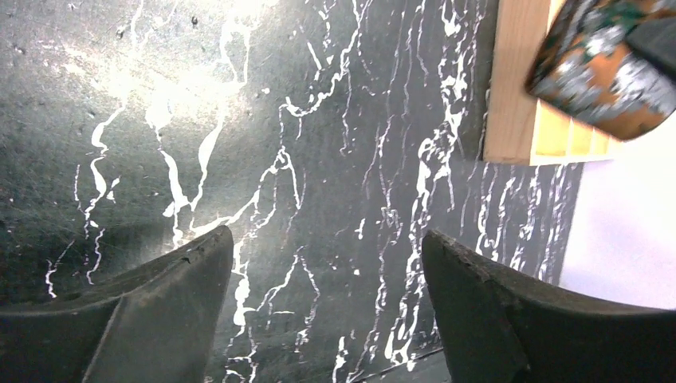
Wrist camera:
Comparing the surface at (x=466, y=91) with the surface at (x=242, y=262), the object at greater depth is the surface at (x=466, y=91).
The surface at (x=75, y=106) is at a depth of five inches.
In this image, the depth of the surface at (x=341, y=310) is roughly ten inches.
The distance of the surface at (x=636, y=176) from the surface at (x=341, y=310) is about twenty-six inches.
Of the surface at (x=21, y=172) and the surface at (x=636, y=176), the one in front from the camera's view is the surface at (x=21, y=172).
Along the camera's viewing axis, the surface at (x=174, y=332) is four inches out.
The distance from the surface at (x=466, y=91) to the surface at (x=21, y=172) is thirteen inches.
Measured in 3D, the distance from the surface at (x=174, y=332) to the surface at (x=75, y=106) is four inches.
